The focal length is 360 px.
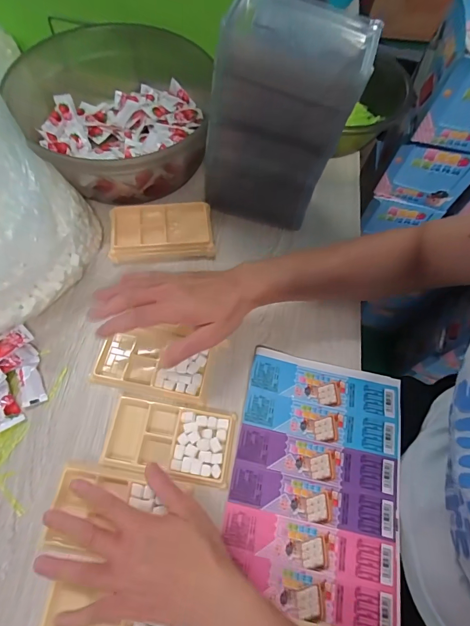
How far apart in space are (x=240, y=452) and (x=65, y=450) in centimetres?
18.9

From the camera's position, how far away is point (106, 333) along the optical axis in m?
0.34

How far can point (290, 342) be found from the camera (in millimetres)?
452

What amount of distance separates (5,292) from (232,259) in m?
0.28

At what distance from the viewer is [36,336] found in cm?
42.2

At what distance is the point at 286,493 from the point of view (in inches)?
14.55

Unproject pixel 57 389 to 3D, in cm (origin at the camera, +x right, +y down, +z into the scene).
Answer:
(-20.5, 8.8, 40.0)

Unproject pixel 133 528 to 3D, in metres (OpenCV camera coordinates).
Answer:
(-0.087, 0.185, 0.296)

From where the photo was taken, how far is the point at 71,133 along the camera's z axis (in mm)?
567

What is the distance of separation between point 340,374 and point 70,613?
352mm

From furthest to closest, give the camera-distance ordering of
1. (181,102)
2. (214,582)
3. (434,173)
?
(434,173) > (181,102) > (214,582)

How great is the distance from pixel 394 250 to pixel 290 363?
16.6 centimetres

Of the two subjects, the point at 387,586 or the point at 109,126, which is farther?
the point at 109,126

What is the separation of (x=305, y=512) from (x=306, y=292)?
8.97 inches

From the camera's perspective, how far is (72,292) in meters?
0.46

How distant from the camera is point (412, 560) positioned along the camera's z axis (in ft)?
1.14

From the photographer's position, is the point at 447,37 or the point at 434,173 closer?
the point at 447,37

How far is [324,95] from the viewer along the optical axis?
1.213ft

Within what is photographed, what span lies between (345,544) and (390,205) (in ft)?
2.10

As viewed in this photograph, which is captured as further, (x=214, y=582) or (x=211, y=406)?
(x=211, y=406)

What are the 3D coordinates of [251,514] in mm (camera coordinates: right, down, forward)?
(16, 204, 357)

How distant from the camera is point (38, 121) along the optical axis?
55.2 centimetres

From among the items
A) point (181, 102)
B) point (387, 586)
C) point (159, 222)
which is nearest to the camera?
point (387, 586)
